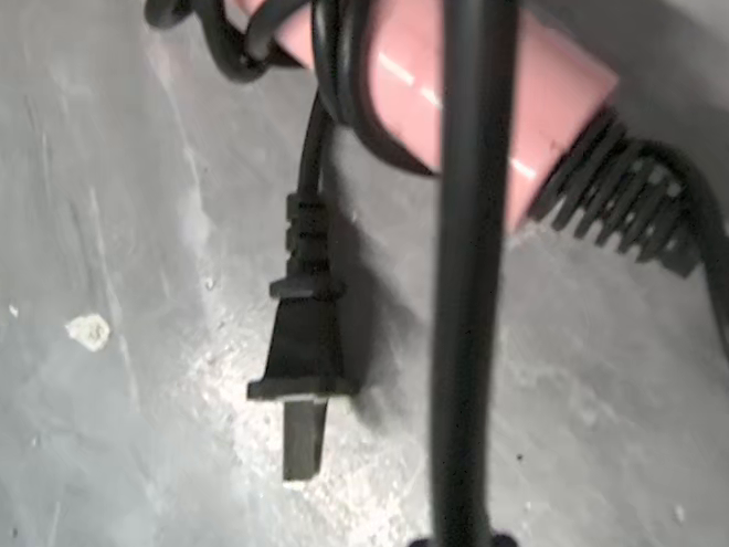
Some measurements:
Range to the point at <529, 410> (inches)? 6in or so.
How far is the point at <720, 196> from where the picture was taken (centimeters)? Roughly 15cm from the viewpoint.
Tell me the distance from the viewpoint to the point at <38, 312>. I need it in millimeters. Depth: 216mm.
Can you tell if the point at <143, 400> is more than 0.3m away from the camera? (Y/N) N
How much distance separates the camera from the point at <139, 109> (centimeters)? The depth is 20cm.
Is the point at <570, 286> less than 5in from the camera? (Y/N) N
